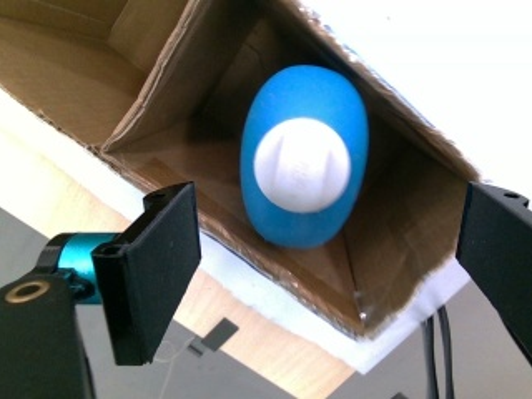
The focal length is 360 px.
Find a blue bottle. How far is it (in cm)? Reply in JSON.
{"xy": [306, 128], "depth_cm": 11.2}
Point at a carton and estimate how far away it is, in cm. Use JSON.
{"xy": [98, 62], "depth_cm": 24.3}
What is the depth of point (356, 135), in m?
0.139
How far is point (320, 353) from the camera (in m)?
0.385
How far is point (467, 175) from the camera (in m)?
0.158
